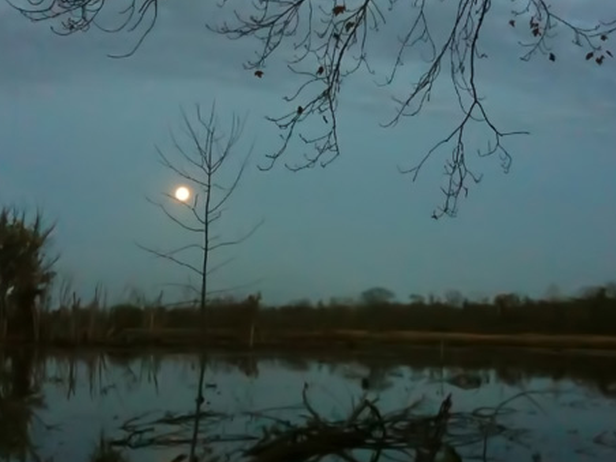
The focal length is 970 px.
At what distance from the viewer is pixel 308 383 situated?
1035cm

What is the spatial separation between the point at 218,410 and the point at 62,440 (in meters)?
1.54

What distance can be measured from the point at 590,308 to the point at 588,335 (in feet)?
1.12

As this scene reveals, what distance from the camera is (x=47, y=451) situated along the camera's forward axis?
9092mm

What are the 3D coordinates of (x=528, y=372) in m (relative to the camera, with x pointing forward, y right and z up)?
(11.36, 2.57, -1.66)

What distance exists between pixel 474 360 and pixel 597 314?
62.3 inches

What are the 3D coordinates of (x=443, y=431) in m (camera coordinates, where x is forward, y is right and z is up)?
(9.11, 1.27, -1.87)

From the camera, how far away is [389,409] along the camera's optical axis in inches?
371

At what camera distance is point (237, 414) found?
9.78m

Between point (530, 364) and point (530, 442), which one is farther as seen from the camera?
point (530, 364)

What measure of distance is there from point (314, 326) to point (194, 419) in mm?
2253

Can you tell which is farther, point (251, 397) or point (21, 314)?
point (21, 314)

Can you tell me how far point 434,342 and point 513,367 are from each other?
0.97 m

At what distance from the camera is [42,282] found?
12.3m

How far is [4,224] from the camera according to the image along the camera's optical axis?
12498mm

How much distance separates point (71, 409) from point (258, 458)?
2503 mm

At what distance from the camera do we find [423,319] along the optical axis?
11.6 m

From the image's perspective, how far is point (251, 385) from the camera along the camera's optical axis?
414 inches

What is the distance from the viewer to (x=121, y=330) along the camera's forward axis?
12.0 m

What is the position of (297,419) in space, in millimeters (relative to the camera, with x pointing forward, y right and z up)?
(9377, -96, -1799)
